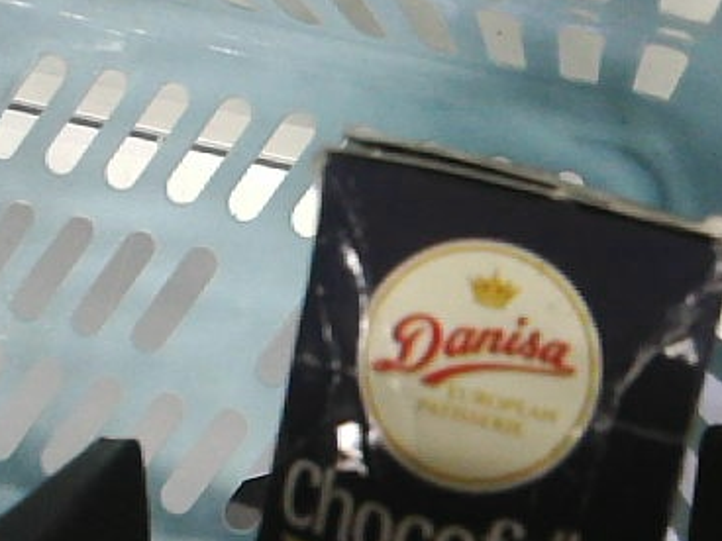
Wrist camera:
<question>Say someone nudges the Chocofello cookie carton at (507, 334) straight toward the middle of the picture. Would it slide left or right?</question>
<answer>Left.</answer>
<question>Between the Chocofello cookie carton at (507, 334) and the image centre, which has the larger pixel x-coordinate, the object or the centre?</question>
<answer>The object.</answer>
